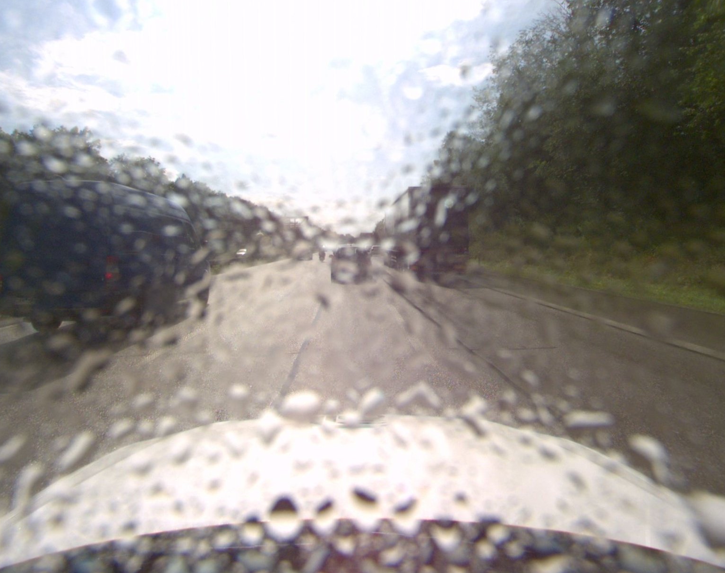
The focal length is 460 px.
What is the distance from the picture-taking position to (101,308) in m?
6.97

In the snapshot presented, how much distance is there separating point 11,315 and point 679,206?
951 inches

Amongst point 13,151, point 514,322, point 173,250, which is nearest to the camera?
point 514,322

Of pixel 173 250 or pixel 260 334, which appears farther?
pixel 173 250

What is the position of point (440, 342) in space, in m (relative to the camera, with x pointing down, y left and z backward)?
(0.83, -1.19, -7.31)

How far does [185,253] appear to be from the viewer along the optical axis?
1043 cm

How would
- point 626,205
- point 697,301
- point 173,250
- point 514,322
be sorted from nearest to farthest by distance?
point 514,322 → point 173,250 → point 697,301 → point 626,205

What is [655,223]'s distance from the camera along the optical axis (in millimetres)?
20450

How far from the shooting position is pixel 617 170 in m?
24.2

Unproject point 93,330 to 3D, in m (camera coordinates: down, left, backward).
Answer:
(0.65, 4.09, -6.86)

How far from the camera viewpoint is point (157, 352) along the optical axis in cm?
656

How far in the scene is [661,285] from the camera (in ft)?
52.8

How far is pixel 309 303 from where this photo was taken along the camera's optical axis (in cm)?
1194

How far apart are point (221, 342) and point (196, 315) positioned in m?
3.10

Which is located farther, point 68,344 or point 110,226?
point 110,226

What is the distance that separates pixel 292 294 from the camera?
14122 millimetres

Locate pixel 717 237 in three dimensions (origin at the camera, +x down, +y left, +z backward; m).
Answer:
(-1.71, -12.01, -16.09)

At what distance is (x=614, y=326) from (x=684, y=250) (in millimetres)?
11069

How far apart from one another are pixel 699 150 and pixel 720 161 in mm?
1376

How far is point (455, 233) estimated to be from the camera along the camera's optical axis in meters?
19.4

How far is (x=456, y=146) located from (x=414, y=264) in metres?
35.5

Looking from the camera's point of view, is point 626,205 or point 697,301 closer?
point 697,301

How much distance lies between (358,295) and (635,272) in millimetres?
11806
